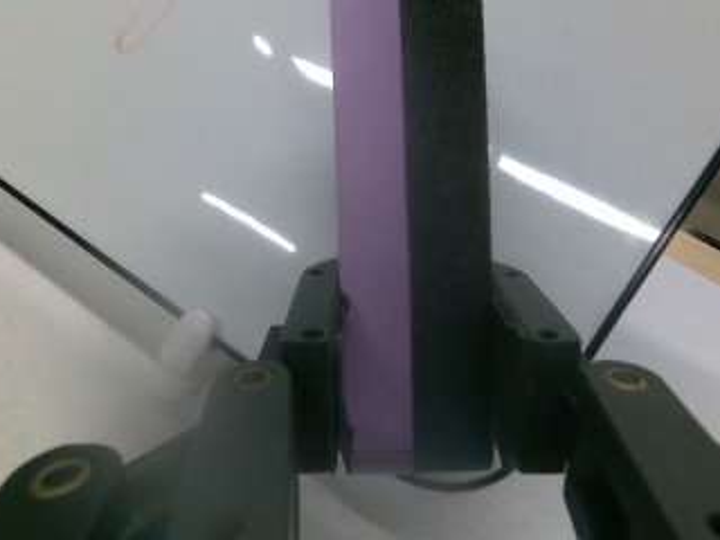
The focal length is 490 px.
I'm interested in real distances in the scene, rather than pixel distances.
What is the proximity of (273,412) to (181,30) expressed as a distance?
0.15 meters

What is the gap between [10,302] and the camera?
0.585 feet

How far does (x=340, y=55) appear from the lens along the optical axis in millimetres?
88

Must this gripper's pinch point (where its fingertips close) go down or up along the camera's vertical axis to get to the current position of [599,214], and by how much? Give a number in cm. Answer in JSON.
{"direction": "up", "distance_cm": 2.4}

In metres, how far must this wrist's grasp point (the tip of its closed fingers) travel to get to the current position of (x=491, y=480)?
0.06

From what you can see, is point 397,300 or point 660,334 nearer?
point 397,300

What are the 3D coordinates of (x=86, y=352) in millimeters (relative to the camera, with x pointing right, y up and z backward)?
(-97, -29, -173)

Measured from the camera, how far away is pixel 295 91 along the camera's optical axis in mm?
158

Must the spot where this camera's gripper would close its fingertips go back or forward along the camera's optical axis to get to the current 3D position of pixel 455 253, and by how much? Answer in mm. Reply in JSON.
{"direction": "back", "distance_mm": 26}

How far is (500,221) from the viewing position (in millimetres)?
144

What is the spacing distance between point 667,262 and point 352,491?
28.1 centimetres

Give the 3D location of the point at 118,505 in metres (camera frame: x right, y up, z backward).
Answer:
(-0.028, -0.027, -0.056)

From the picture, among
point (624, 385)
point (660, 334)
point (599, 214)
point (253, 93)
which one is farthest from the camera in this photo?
point (660, 334)

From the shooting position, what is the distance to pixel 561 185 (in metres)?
0.14

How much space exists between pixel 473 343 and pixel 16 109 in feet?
0.62

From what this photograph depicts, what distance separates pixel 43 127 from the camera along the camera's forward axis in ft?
0.58

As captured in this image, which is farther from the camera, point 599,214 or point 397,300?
point 599,214

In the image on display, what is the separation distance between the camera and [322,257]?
0.502ft

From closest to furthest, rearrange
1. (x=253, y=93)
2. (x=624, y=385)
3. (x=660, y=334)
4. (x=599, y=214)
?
(x=624, y=385)
(x=599, y=214)
(x=253, y=93)
(x=660, y=334)

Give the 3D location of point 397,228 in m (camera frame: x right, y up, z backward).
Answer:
(0.007, 0.007, -0.085)

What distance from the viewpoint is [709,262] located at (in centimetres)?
38.3

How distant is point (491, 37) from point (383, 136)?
0.09 m

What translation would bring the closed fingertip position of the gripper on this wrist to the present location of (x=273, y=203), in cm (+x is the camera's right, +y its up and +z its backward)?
(-3.8, 3.0, -4.5)

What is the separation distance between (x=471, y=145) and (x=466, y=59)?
1.5 cm

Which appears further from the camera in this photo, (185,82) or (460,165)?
(185,82)

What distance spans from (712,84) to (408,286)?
11.6cm

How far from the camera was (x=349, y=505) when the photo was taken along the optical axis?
0.16m
